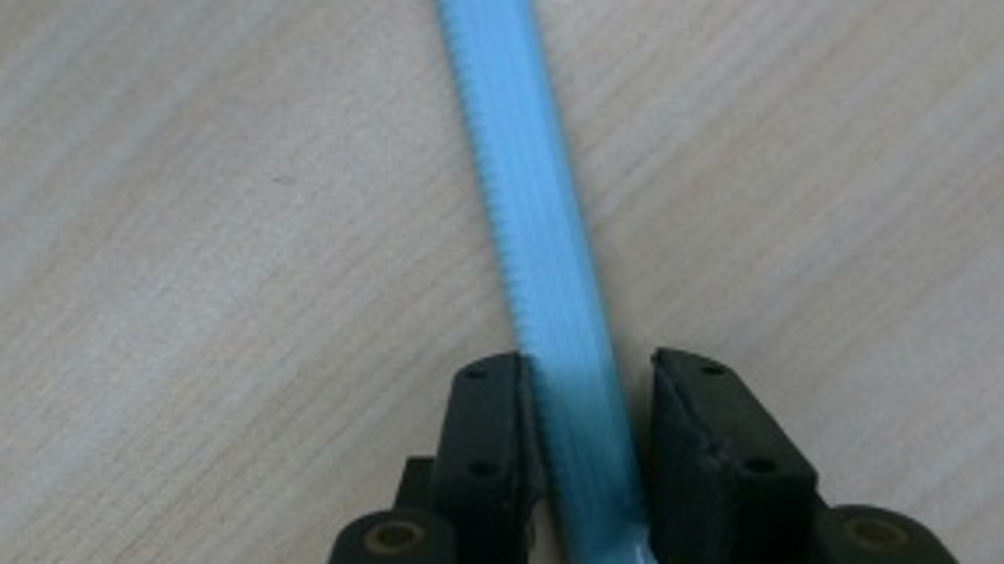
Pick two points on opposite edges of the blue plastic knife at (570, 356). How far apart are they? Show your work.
Physical size ≈ 1.1 cm
Endpoints: (533, 366), (611, 347)
Apparent size = √((611 - 533)² + (366 - 347)²) = 80 px
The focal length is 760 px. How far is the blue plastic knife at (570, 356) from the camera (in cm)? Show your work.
Distance = focal length × physical size / apparent size = 760 × 1.1 / 80 = 10.5 cm
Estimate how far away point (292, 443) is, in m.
0.11
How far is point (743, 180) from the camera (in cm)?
10.8
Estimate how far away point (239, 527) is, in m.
0.11
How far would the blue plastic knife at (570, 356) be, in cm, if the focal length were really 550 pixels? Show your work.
Distance = focal length × physical size / apparent size = 550 × 1.1 / 80 = 7.6 cm
